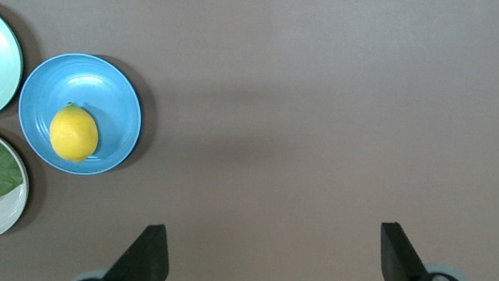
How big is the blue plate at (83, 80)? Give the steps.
Actual size ≈ 19.4 cm
Opposite edges: (19, 114), (140, 114)
Size in the image = 140 - 19 = 121 px
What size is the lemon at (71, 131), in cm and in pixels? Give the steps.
Actual size ≈ 7.8 cm
Opposite edges: (55, 115), (92, 153)
Size in the image = √((92 - 55)² + (153 - 115)²) = 53 px
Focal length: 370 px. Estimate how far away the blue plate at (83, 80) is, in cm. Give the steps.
Distance = focal length × actual size / size in the image = 370 × 19.4 / 121 = 59.3 cm
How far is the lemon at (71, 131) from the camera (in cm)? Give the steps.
Distance = focal length × actual size / size in the image = 370 × 7.8 / 53 = 54.5 cm
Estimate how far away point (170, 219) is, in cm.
62.2
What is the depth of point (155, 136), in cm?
60.4
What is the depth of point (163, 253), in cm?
14.6
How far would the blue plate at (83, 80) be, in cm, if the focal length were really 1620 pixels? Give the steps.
Distance = focal length × actual size / size in the image = 1620 × 19.4 / 121 = 259.7 cm
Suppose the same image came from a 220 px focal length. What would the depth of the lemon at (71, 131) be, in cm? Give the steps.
Distance = focal length × actual size / size in the image = 220 × 7.8 / 53 = 32.4 cm
